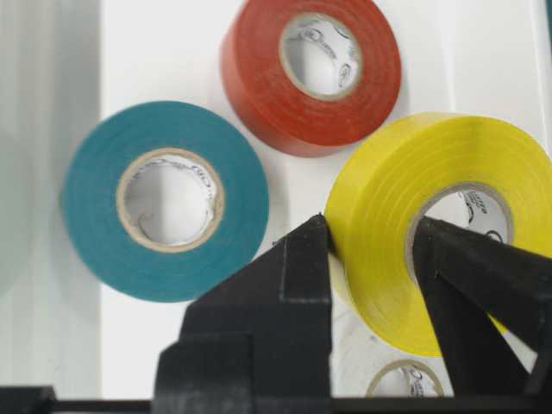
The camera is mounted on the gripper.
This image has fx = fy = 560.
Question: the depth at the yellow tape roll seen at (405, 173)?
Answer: The distance between the lens and the yellow tape roll seen at (405, 173) is 15.0cm.

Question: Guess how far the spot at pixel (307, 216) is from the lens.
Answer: The range from the camera to the spot at pixel (307, 216) is 23.3cm.

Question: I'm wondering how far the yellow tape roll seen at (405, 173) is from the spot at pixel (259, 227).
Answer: The Euclidean distance from the spot at pixel (259, 227) to the yellow tape roll seen at (405, 173) measures 7.1cm.

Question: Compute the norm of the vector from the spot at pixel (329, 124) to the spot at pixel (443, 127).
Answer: In the real scene, the spot at pixel (329, 124) and the spot at pixel (443, 127) are separated by 7.3cm, point to point.

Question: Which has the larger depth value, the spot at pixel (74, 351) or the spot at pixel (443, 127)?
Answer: Between the spot at pixel (74, 351) and the spot at pixel (443, 127), the greater distance from the camera belongs to the spot at pixel (74, 351).

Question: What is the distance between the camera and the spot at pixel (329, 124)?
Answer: Looking through the camera, the spot at pixel (329, 124) is about 21.8cm away.

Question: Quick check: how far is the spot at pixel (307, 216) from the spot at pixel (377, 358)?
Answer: The real-world distance between the spot at pixel (307, 216) and the spot at pixel (377, 358) is approximately 6.3cm.

